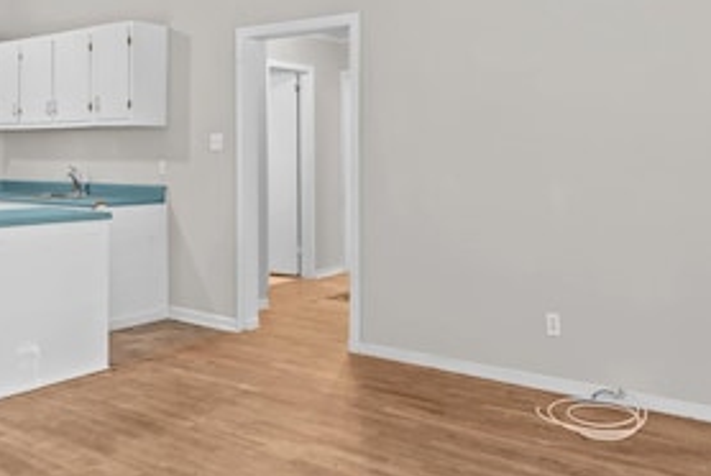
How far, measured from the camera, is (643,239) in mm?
3872

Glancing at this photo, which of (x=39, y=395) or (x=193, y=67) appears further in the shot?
(x=193, y=67)

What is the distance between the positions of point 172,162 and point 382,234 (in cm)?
191

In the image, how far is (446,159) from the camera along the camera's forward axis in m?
4.45

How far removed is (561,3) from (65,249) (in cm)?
290

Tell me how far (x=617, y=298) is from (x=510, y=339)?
24.5 inches

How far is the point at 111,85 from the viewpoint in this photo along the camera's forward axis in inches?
220

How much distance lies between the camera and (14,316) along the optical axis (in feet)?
13.2

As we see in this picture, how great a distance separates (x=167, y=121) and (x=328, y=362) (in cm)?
225

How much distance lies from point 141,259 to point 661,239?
11.4 feet

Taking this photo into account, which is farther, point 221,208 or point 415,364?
point 221,208

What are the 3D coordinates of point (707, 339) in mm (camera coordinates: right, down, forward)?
(1575, 437, 3752)

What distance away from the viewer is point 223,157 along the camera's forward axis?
5498 millimetres

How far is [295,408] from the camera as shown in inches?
155

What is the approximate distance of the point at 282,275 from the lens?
7709 mm

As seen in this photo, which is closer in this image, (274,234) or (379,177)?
(379,177)

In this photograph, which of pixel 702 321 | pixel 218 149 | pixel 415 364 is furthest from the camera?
pixel 218 149

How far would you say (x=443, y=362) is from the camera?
4579 mm

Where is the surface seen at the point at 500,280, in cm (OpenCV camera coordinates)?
(76, 21, 433)

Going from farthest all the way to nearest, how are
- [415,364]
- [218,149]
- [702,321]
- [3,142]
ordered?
[3,142] > [218,149] > [415,364] > [702,321]

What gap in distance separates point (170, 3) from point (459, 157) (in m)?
2.64

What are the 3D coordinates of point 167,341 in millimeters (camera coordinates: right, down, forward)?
(-1222, 653, 5209)

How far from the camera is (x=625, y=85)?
3.84 meters
